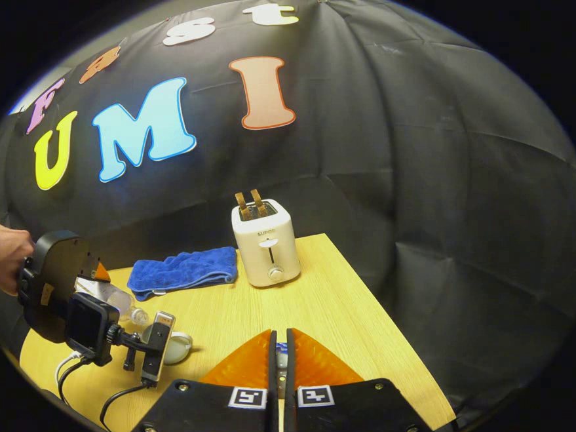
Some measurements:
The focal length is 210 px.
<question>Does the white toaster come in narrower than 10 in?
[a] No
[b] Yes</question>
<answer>b</answer>
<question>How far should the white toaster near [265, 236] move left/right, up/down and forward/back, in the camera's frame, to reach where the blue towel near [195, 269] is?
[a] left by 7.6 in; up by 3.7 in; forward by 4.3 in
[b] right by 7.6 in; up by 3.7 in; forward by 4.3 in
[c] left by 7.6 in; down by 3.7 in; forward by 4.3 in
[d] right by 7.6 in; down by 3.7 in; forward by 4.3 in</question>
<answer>c</answer>
